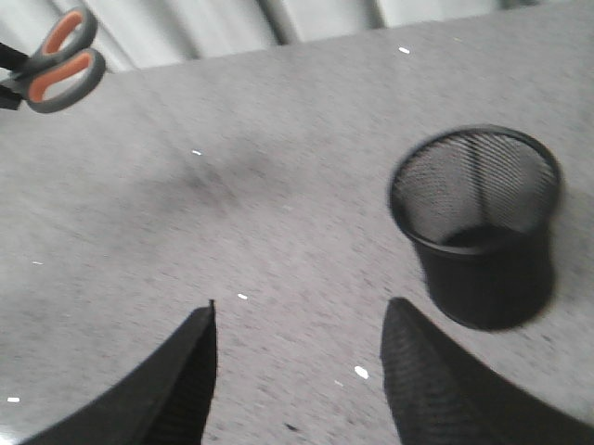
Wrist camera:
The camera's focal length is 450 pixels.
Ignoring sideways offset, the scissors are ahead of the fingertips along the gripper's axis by 23.9 cm.
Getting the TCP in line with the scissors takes 17.0 cm to the left and 5.6 cm up.
